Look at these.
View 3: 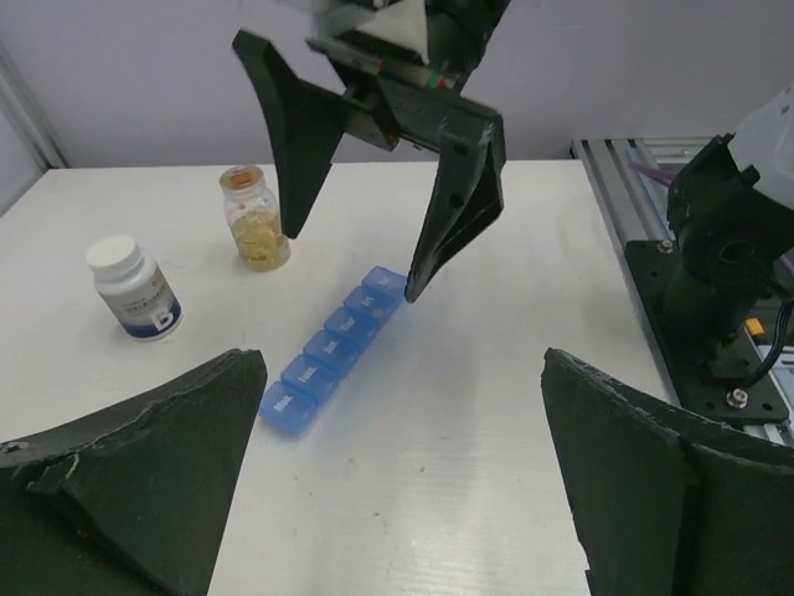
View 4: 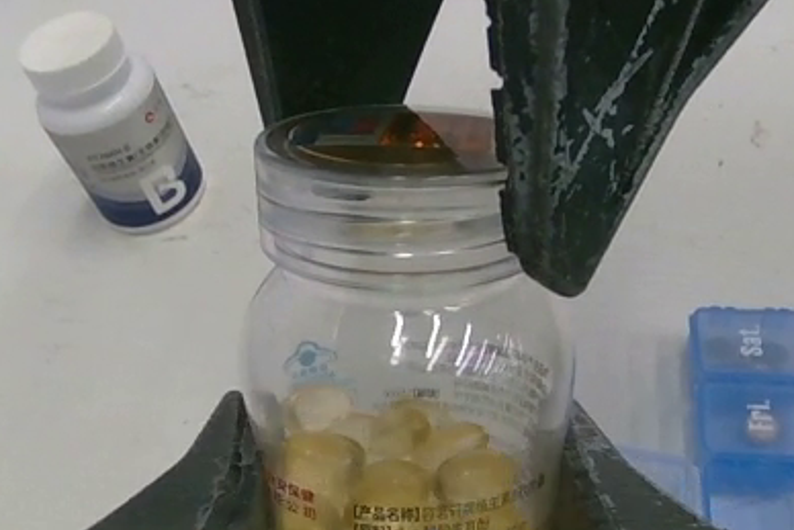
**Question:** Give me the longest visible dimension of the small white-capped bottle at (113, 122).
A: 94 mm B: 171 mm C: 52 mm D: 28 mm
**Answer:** A

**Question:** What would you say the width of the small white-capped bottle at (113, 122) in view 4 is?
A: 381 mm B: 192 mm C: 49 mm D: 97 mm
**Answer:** C

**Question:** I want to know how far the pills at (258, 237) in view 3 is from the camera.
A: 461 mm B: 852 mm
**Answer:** A

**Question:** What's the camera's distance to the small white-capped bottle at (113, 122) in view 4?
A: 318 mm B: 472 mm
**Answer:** A

